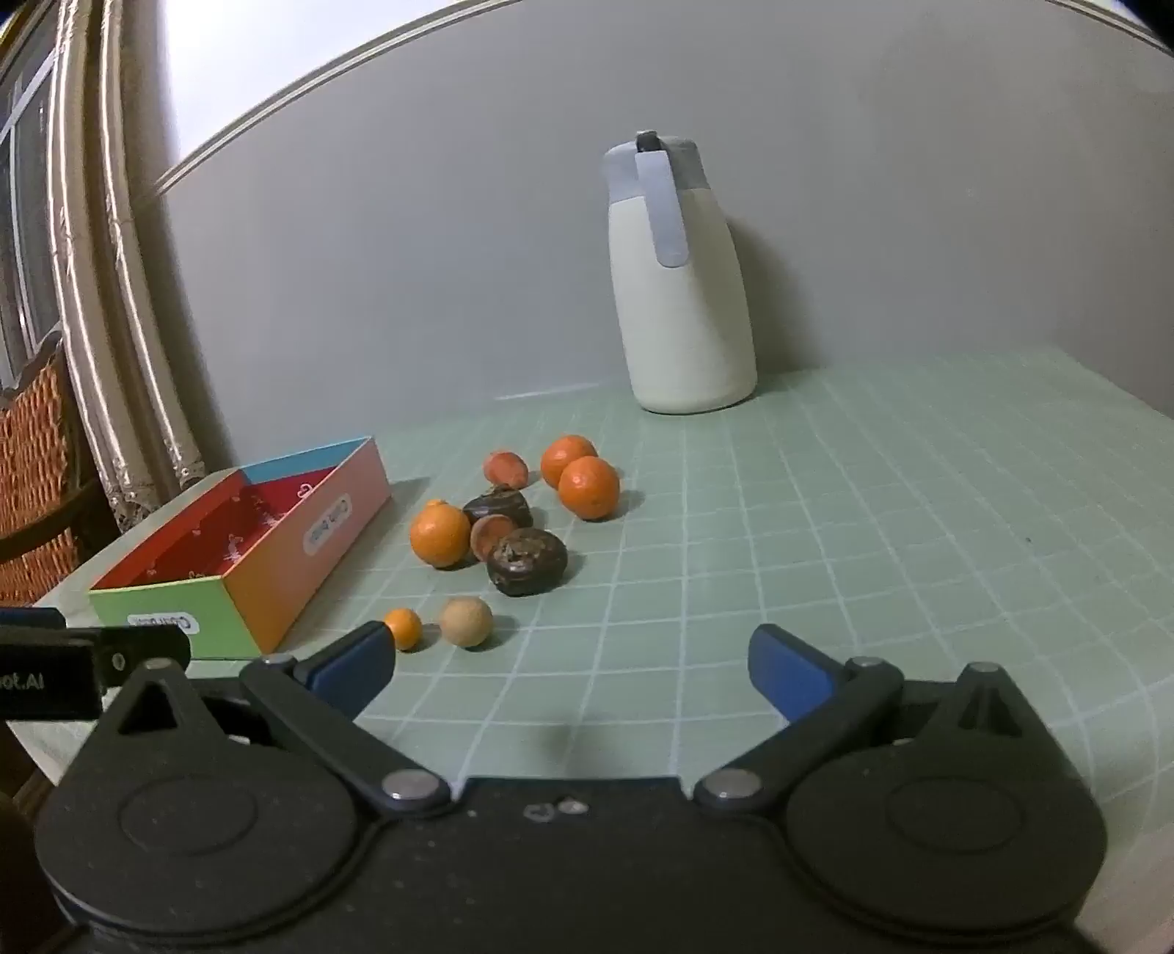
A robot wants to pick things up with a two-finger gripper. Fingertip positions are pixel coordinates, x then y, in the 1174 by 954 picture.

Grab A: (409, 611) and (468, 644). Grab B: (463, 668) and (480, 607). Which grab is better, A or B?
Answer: B

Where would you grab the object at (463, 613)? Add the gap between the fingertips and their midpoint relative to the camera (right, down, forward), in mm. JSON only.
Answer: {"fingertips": [[441, 662], [498, 608]], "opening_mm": 44, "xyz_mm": [-49, 65, 255]}

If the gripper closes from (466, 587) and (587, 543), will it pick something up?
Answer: Yes

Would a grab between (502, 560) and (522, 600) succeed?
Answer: Yes

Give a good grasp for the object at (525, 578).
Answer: [[475, 582], [588, 558]]

